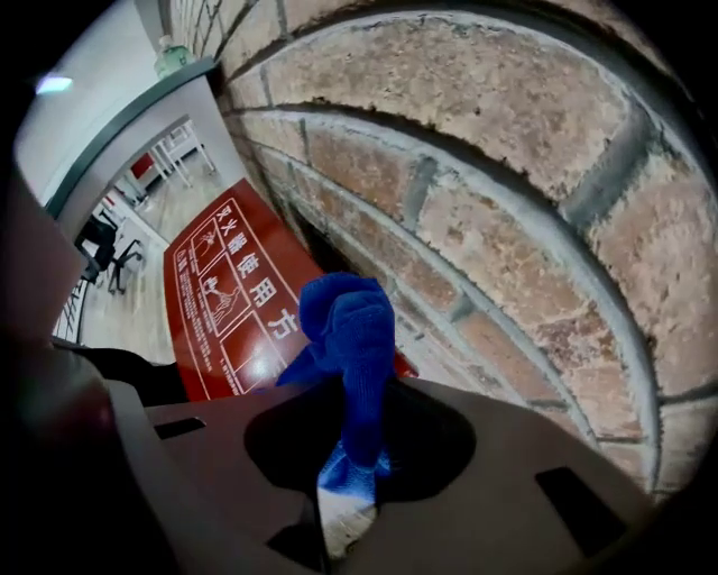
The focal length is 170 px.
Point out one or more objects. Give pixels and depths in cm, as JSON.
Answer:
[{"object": "box", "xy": [226, 294], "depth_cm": 14.7}, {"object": "cloth", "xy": [350, 337], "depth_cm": 9.8}]

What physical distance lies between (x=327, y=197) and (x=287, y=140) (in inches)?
3.18

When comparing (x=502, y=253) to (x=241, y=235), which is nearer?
(x=502, y=253)

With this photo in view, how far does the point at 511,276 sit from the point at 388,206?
8.7cm

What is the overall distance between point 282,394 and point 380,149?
0.14 meters

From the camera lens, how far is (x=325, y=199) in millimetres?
173

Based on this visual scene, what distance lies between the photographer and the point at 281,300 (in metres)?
0.14

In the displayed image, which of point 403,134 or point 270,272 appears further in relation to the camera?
point 270,272

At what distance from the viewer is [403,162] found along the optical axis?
77 mm

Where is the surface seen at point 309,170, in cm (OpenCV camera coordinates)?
(-5.6, -12.6, 15.6)

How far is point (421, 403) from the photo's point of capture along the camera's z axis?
0.211ft

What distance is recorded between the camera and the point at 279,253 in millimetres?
156

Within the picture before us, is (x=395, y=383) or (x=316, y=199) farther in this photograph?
(x=316, y=199)

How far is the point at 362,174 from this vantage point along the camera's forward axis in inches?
4.20

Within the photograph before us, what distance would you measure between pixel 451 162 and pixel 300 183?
0.20m

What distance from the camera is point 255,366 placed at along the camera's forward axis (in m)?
0.12

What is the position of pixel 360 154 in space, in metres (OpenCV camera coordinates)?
(-0.001, -0.087, 0.094)

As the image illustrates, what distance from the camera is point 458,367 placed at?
0.611 feet
